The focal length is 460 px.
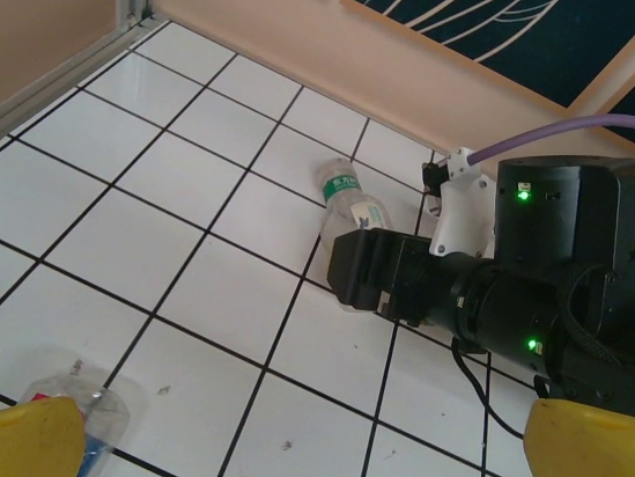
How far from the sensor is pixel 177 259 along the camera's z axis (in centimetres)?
39.6

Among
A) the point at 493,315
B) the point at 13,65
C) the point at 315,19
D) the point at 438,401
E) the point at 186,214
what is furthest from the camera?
the point at 315,19

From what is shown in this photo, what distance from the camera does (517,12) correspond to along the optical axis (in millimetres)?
541

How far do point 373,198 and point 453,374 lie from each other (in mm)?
193

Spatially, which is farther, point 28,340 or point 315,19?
point 315,19

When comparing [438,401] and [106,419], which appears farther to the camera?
[438,401]

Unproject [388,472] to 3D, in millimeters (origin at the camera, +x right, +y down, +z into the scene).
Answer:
(54, 179, 345)

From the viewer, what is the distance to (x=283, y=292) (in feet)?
1.36

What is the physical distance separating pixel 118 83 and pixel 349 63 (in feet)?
0.99

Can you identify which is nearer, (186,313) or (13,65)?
(186,313)

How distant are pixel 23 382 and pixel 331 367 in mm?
229

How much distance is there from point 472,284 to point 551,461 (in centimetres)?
21.4

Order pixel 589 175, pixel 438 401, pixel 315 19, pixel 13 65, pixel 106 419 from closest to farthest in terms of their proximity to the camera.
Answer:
pixel 589 175, pixel 106 419, pixel 438 401, pixel 13 65, pixel 315 19

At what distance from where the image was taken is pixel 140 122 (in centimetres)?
48.4

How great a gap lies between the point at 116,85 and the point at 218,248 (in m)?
0.24

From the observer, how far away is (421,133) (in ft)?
2.21

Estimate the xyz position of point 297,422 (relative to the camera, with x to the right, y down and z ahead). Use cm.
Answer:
(-1.5, 14.1, 34.5)

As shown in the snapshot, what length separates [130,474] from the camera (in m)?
0.28

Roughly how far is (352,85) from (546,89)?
24.9 centimetres

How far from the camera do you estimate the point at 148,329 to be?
349mm

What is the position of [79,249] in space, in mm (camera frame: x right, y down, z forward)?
(-198, 9, 370)

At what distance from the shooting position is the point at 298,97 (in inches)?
24.05

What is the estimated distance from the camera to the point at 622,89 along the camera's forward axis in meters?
0.56
